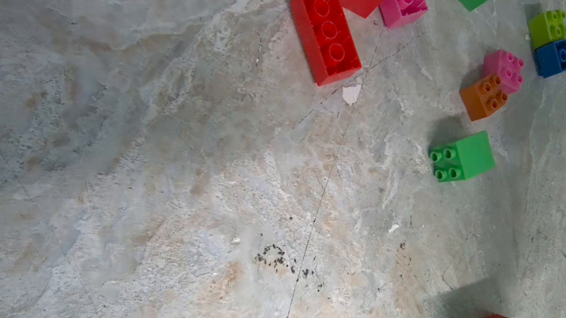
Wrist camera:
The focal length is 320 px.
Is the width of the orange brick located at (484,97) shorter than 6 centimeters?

yep

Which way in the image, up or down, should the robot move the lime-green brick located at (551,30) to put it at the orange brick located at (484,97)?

down

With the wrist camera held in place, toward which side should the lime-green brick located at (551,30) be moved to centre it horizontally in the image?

left

